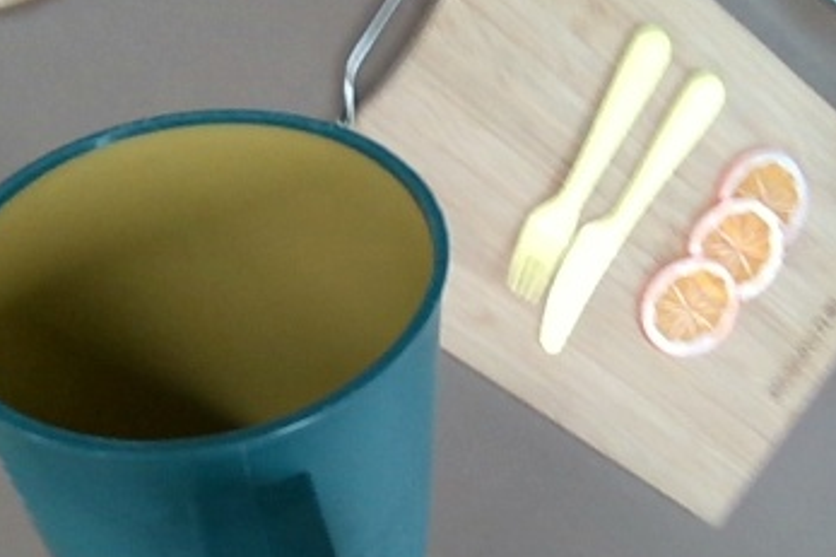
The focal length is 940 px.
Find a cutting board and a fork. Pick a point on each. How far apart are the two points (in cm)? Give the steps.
Cutting board: at (485, 104), depth ~ 49.2 cm
Fork: at (548, 230), depth ~ 51.1 cm
Difference across the image ~ 7.3 cm
Depth difference = 51.1 - 49.2 = 1.9 cm
Total distance = sqrt(difference across the image**2 + depth difference**2) = sqrt(7.3**2 + 1.9**2) = 7.5 cm
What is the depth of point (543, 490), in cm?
57.1
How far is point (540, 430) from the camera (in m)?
0.56
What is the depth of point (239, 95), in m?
0.48
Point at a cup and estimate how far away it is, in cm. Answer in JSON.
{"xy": [184, 314], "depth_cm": 18.5}
